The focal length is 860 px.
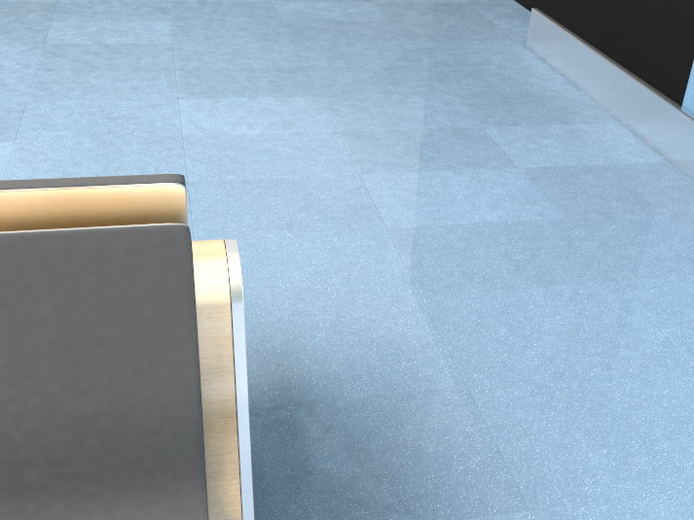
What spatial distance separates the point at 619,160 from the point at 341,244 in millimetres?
1592

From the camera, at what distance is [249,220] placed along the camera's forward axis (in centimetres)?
336

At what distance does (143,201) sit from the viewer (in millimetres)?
1610

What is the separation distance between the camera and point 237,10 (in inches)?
236

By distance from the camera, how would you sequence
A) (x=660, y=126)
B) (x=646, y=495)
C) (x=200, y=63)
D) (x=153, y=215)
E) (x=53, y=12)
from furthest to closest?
(x=53, y=12) > (x=200, y=63) > (x=660, y=126) > (x=646, y=495) > (x=153, y=215)

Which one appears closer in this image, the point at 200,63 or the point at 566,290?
the point at 566,290

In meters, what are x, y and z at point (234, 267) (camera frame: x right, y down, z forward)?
(-0.20, 0.01, 1.55)

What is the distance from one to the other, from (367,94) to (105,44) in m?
1.69

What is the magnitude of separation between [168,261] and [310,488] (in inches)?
36.8

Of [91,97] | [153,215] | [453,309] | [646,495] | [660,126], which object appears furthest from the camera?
[91,97]

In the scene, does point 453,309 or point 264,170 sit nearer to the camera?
point 453,309

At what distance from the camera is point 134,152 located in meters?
3.86

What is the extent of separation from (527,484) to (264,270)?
4.11ft

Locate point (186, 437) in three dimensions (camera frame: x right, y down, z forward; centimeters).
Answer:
(-28, 31, 150)

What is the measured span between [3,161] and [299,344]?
1808 mm

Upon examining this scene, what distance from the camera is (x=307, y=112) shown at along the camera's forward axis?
4389mm

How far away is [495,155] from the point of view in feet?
13.2

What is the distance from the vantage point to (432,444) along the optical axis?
7.57ft

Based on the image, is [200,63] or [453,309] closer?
[453,309]

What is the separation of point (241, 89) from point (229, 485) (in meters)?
3.32

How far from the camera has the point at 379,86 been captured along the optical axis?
4.77 metres

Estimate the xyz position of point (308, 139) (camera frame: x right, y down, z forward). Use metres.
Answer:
(-0.18, -0.57, 4.08)

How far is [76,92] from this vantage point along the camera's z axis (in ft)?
14.6
